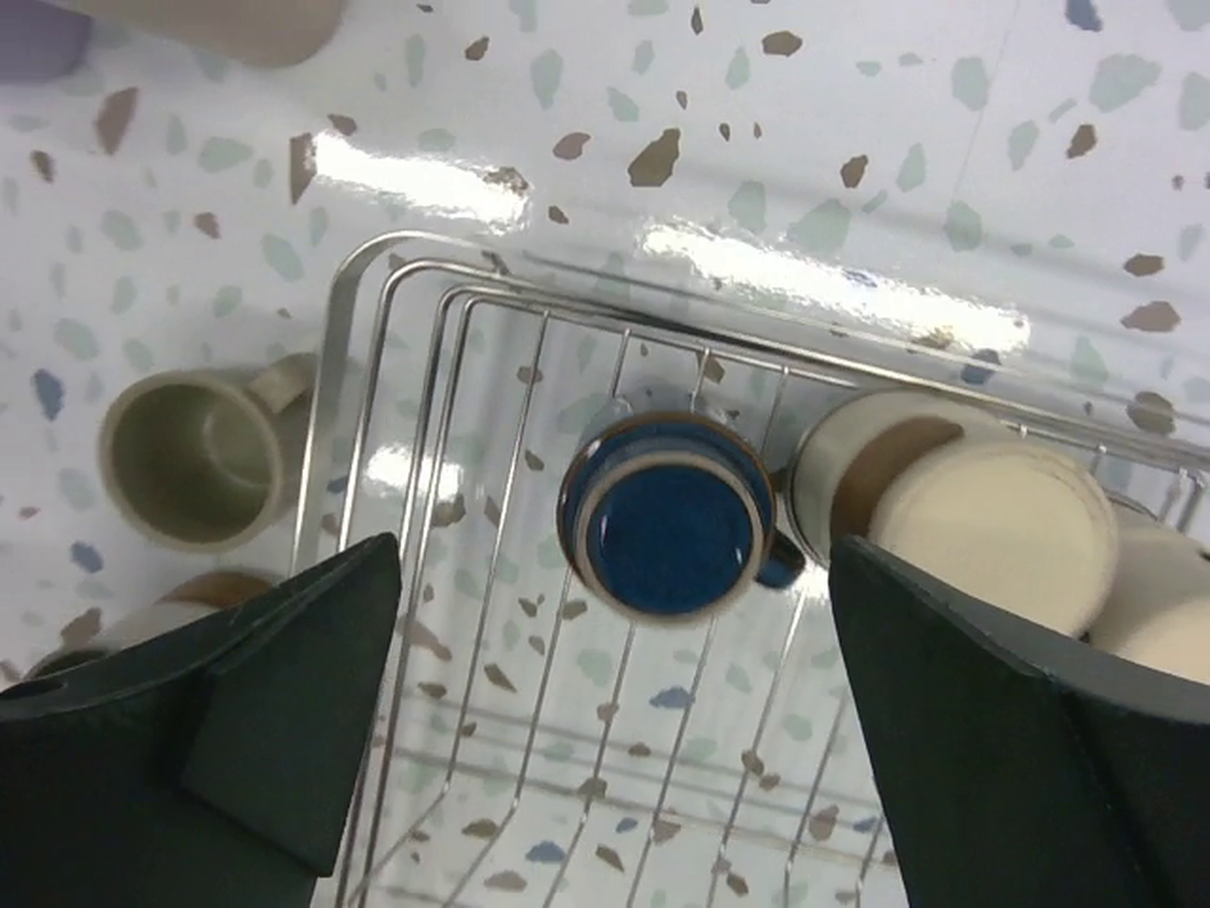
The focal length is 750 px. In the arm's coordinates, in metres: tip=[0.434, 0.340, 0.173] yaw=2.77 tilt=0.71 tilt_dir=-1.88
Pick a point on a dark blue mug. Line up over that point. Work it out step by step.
Dark blue mug: at (666, 515)
Spot straight below the gripper: (625, 503)
Gap right in the picture ≈ 0.011 m
Gap up in the picture ≈ -0.003 m
Picture right, in the arm's axes = (cos(yaw), sin(yaw)) = (cos(2.77), sin(2.77)) = (-0.932, 0.363)
Picture up, in the arm's axes = (-sin(yaw), cos(yaw)) = (-0.363, -0.932)
Move = gap right · picture right + gap up · picture up = 0.011 · (-0.932, 0.363) + (-0.003) · (-0.363, -0.932) = (-0.009, 0.007) m
Target = tip + move = (0.434, 0.340) + (-0.009, 0.007) = (0.425, 0.347) m
Distance to move = √((-0.009)² + 0.007²) = 0.011 m
Lined up before the move (within 0.02 m)? 0.011 < 0.02, so yes
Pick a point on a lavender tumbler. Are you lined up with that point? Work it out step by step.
Lavender tumbler: at (48, 46)
Spot straight below the gripper: (625, 503)
Gap right in the picture ≈ -0.212 m
Gap up in the picture ≈ 0.148 m
Picture right, in the arm's axes = (cos(yaw), sin(yaw)) = (cos(2.77), sin(2.77)) = (-0.932, 0.363)
Picture up, in the arm's axes = (-sin(yaw), cos(yaw)) = (-0.363, -0.932)
Move = gap right · picture right + gap up · picture up = -0.212 · (-0.932, 0.363) + 0.148 · (-0.363, -0.932) = (0.144, -0.215) m
Target = tip + move = (0.434, 0.340) + (0.144, -0.215) = (0.578, 0.125) m
Distance to move = √(0.144² + (-0.215)²) = 0.259 m
Lined up (within 0.02 m)? 0.259 ≥ 0.02, so no
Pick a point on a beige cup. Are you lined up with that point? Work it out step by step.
Beige cup: at (203, 445)
Spot straight below the gripper: (625, 503)
Gap right in the picture ≈ -0.176 m
Gap up in the picture ≈ 0.001 m
Picture right, in the arm's axes = (cos(yaw), sin(yaw)) = (cos(2.77), sin(2.77)) = (-0.932, 0.363)
Picture up, in the arm's axes = (-sin(yaw), cos(yaw)) = (-0.363, -0.932)
Move = gap right · picture right + gap up · picture up = -0.176 · (-0.932, 0.363) + 0.001 · (-0.363, -0.932) = (0.164, -0.065) m
Target = tip + move = (0.434, 0.340) + (0.164, -0.065) = (0.598, 0.275) m
Distance to move = √(0.164² + (-0.065)²) = 0.176 m
Lined up (within 0.02 m)? 0.176 ≥ 0.02, so no
